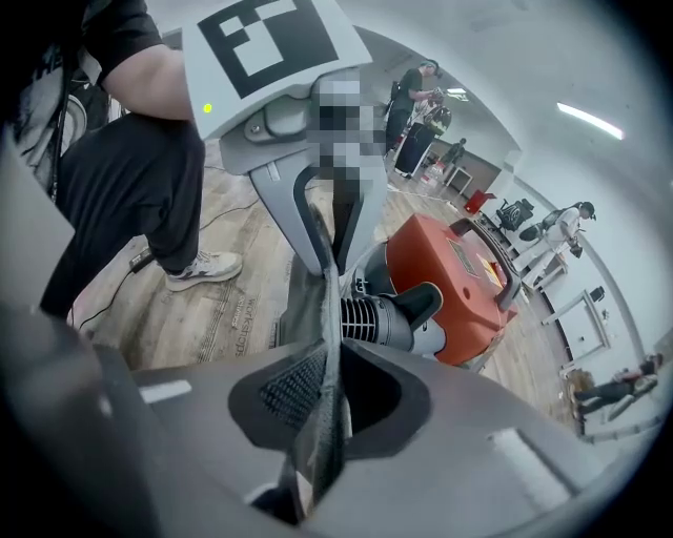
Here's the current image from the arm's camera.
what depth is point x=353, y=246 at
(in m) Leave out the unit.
0.129

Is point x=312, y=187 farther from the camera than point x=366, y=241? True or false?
True.

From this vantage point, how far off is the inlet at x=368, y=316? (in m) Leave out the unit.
0.136

